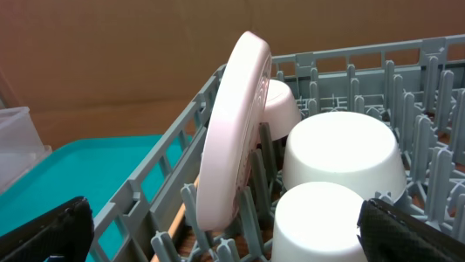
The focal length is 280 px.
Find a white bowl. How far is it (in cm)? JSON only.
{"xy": [342, 152], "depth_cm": 24.5}
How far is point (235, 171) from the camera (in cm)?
18.8
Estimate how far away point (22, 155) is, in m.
0.53
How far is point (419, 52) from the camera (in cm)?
42.9
